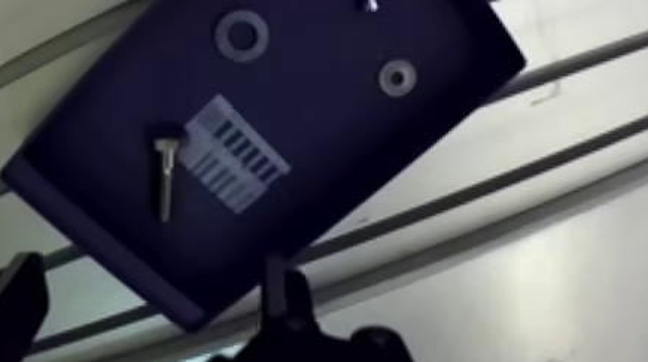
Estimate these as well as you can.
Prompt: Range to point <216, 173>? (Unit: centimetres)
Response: Close to 26.7 centimetres.

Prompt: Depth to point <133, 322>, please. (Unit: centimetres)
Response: About 30.4 centimetres.

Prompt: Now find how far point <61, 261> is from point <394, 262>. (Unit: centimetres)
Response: Estimated: 18.3 centimetres.

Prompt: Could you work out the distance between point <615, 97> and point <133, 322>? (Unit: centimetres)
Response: Just about 30.2 centimetres.

